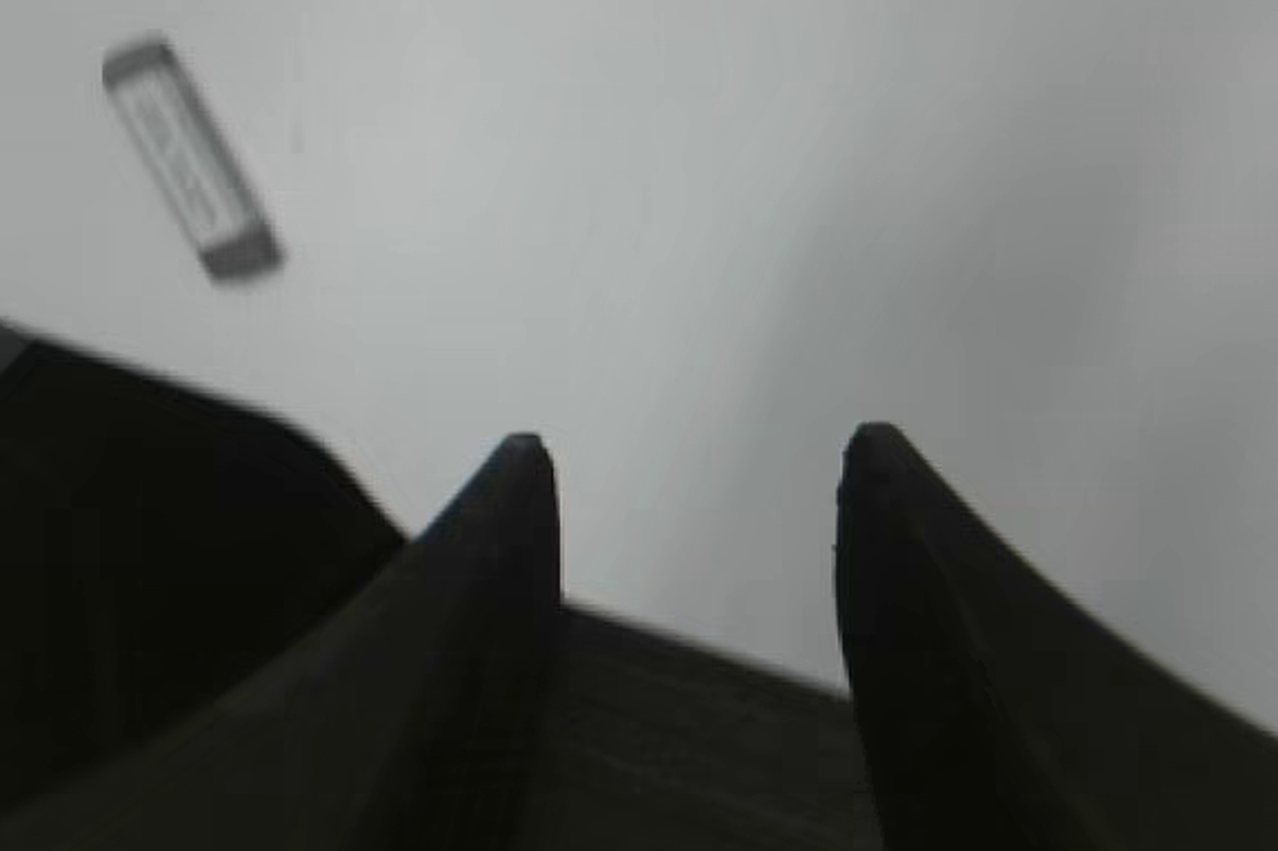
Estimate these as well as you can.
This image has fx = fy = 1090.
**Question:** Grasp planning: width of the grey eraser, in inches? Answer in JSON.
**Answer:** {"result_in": 0.7}

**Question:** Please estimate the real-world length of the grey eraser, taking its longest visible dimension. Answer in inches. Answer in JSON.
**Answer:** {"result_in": 2.3}

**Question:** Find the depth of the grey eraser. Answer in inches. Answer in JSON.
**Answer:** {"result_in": 9.9}

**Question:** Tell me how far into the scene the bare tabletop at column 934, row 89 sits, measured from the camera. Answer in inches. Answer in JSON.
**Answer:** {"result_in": 10.6}

